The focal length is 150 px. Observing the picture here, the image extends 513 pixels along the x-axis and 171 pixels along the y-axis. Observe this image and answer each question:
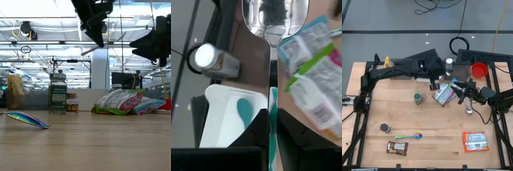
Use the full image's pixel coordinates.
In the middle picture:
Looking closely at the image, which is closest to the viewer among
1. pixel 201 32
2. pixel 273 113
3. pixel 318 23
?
pixel 273 113

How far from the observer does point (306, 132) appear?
69 millimetres

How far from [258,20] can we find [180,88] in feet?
5.72

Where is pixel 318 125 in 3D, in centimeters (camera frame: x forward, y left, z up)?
(25.3, -10.3, -6.6)

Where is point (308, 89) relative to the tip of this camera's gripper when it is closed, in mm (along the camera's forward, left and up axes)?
(141, -75, 13)

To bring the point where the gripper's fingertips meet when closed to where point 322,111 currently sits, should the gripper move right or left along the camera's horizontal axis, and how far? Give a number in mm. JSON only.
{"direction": "right", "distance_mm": 94}

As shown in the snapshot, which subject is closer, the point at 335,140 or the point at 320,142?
the point at 320,142

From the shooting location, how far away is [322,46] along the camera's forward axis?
10.83 inches

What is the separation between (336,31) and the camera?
30.8 cm

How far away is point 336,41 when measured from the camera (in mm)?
311

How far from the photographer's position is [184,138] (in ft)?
4.89

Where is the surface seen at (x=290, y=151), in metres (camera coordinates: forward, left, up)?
(0.070, -0.015, -0.030)

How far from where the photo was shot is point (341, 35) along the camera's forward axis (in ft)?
1.01

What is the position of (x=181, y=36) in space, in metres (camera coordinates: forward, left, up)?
(1.814, 0.886, 0.582)

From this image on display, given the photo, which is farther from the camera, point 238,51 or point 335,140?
point 238,51

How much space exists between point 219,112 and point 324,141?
31.6cm

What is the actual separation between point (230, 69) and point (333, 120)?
0.723ft

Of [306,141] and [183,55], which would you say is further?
[183,55]

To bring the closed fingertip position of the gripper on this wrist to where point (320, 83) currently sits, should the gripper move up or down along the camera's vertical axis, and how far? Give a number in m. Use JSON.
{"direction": "up", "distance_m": 0.023}

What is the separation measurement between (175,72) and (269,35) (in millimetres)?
1878

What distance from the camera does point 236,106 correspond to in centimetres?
36.3

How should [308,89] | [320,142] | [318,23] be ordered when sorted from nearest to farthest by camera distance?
[320,142], [308,89], [318,23]

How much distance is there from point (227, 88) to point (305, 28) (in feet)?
0.61

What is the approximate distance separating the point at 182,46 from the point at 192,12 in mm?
442

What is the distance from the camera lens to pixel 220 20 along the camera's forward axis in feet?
1.31

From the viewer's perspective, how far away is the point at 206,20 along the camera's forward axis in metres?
1.71

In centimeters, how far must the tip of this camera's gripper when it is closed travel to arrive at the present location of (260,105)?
23.1
